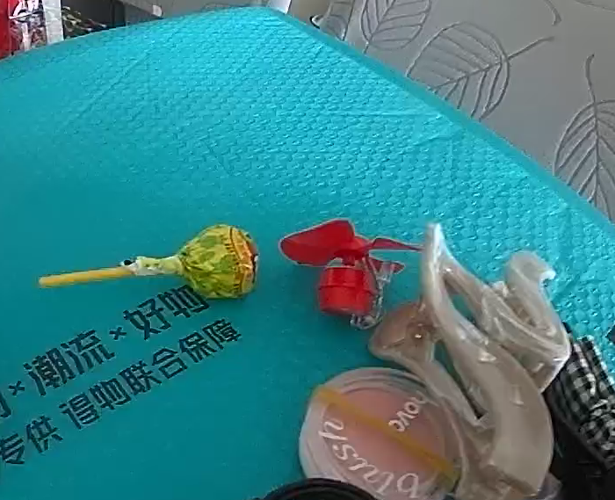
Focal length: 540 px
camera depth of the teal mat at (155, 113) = 11.5in
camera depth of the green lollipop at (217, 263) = 7.2in
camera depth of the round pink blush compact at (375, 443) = 5.7in
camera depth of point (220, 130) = 11.2in
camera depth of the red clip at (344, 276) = 7.6in
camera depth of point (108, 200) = 9.1in
